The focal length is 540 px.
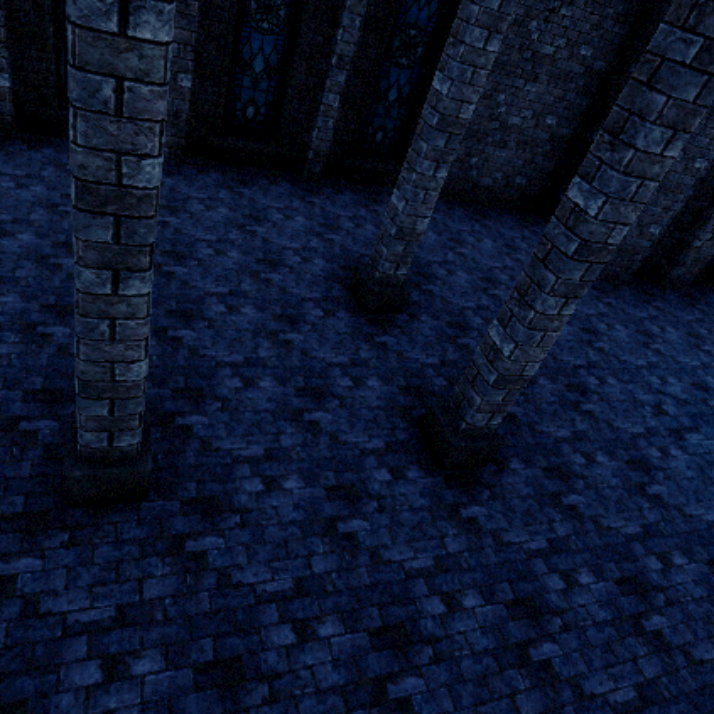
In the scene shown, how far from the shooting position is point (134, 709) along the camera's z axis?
3.95 meters

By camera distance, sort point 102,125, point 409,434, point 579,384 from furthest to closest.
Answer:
point 579,384
point 409,434
point 102,125

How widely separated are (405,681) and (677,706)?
2701 millimetres

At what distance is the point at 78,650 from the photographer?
4.11 m

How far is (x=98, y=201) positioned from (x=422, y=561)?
4451mm

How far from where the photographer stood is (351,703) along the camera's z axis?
4.43 m

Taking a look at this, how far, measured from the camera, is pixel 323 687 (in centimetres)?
445

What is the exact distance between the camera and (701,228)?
12.3m

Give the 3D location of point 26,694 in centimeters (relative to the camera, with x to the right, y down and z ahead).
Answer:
(-233, 236, 382)

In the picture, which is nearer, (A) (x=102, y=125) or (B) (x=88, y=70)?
(B) (x=88, y=70)

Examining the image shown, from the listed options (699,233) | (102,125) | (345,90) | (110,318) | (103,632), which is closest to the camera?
(102,125)

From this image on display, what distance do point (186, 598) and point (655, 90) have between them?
5.53m

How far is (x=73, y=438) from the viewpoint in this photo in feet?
15.8

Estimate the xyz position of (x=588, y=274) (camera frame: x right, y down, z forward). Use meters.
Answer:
(2.14, -0.78, 5.06)

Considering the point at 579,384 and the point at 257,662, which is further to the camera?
the point at 579,384

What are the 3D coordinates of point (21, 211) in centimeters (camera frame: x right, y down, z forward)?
(-511, -221, 797)

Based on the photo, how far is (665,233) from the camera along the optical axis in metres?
12.4

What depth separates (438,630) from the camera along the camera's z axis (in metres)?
5.10

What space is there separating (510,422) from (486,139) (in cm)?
797

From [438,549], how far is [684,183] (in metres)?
9.65

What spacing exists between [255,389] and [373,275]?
285 centimetres

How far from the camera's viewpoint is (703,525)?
7268 millimetres
